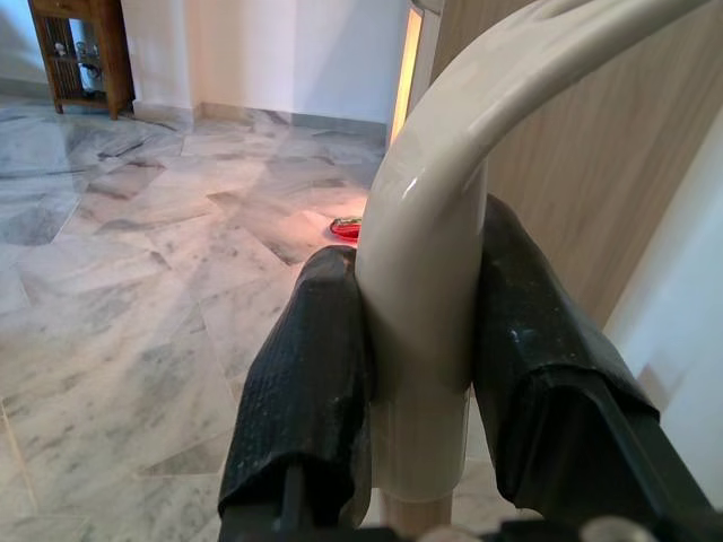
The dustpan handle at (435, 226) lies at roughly 6.3 cm from the camera.
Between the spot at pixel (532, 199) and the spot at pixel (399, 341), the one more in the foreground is the spot at pixel (399, 341).
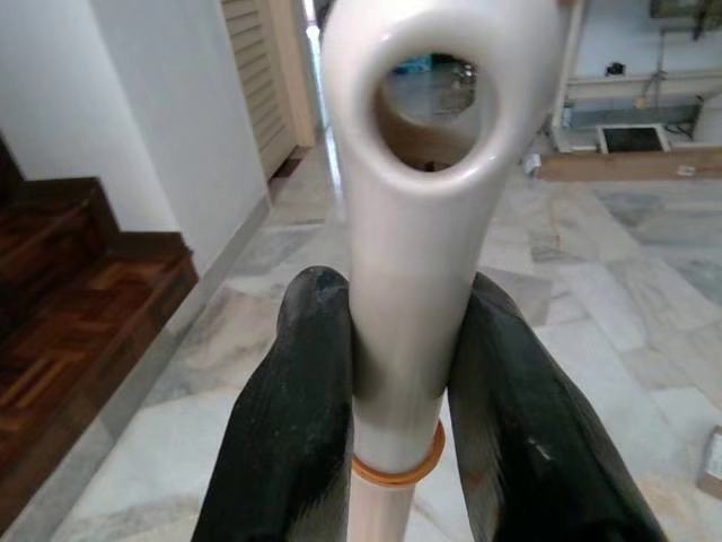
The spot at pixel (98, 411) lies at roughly 95.4 cm from the camera.
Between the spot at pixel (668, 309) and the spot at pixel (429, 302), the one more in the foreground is the spot at pixel (429, 302).
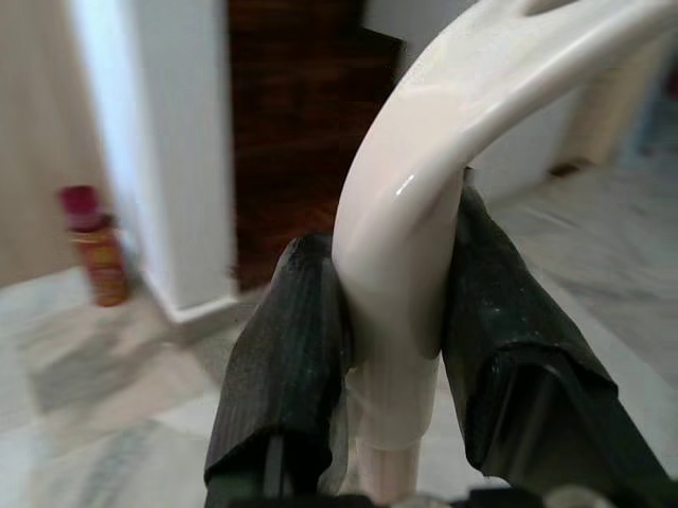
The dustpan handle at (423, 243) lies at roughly 6.4 cm from the camera.
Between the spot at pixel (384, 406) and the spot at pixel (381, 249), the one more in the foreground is the spot at pixel (381, 249).
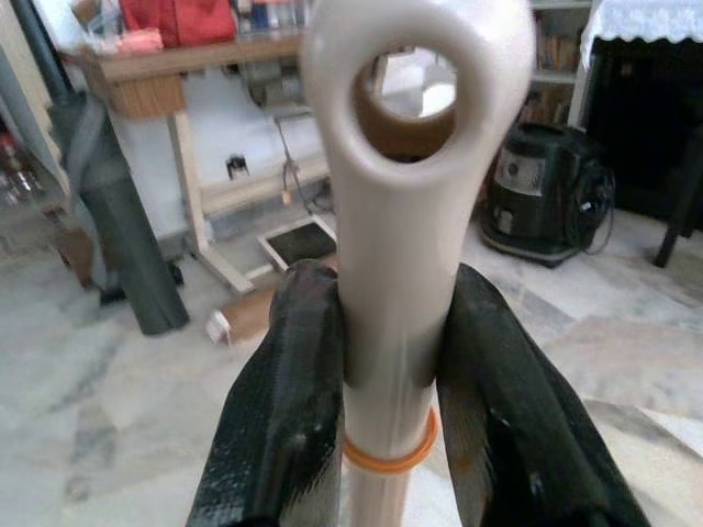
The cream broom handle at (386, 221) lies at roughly 6.4 cm from the camera.
